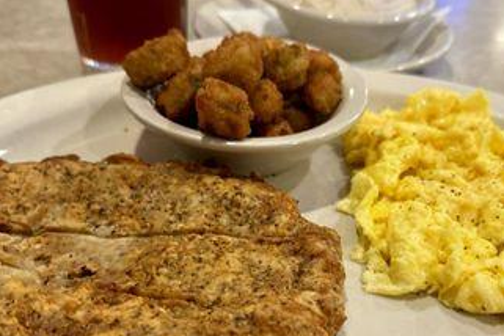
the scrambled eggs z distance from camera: 45.6cm
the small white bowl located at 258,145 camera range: 44.4cm
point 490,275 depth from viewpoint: 42.3cm
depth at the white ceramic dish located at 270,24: 62.2cm
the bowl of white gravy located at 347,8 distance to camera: 59.2cm
